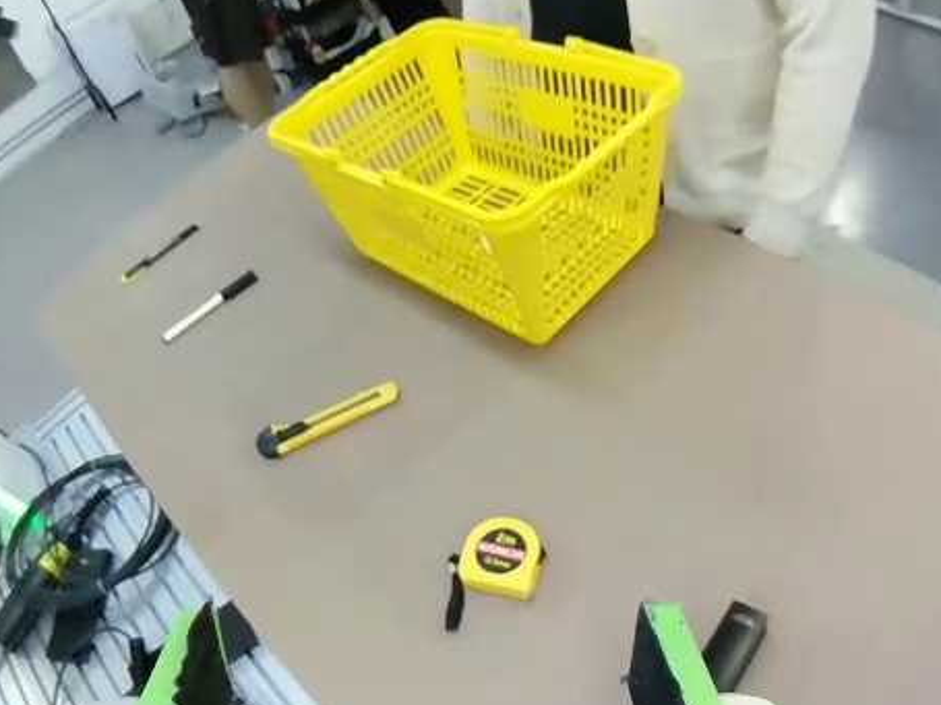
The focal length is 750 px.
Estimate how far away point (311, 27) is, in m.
3.101
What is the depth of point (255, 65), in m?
2.518
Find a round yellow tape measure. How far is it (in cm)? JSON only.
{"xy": [499, 561], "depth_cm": 54.9}
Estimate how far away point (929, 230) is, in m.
1.811
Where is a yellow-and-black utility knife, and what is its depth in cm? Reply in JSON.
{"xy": [280, 441], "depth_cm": 69.9}
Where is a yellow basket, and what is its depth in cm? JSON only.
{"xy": [482, 158], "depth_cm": 87.9}
